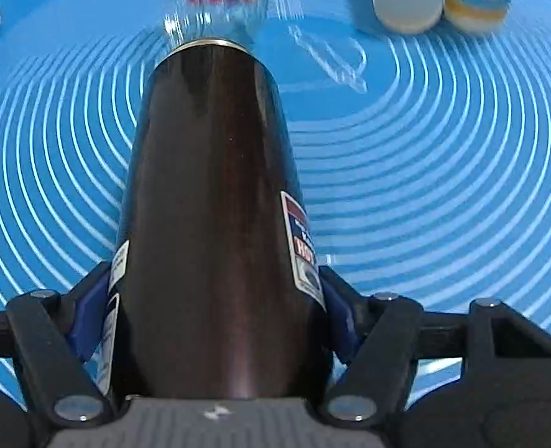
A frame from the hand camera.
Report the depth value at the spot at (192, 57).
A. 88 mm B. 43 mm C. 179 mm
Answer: C. 179 mm
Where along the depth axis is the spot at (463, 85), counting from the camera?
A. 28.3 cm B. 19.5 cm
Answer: A. 28.3 cm
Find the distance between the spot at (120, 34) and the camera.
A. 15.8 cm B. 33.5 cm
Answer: B. 33.5 cm
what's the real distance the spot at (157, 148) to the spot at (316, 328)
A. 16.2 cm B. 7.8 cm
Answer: B. 7.8 cm
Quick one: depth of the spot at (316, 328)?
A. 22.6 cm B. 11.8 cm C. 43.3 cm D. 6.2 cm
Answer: B. 11.8 cm
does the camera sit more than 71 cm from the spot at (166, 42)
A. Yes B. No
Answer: B. No
